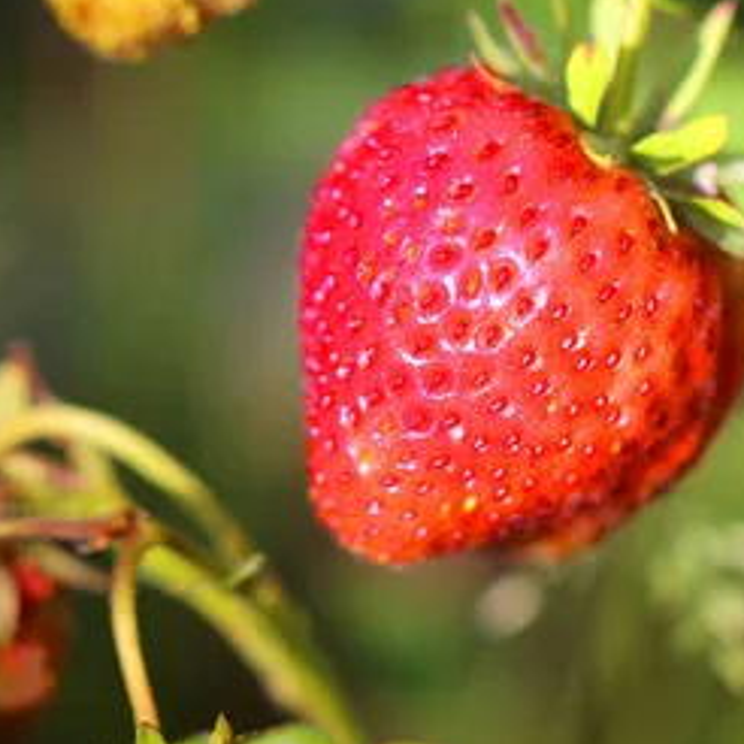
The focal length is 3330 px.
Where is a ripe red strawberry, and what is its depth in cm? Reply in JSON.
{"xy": [500, 328], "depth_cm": 19.0}
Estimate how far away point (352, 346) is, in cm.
19.3
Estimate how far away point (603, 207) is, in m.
0.191
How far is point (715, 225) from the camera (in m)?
0.195
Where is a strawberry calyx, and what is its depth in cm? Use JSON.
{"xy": [642, 128], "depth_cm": 20.1}
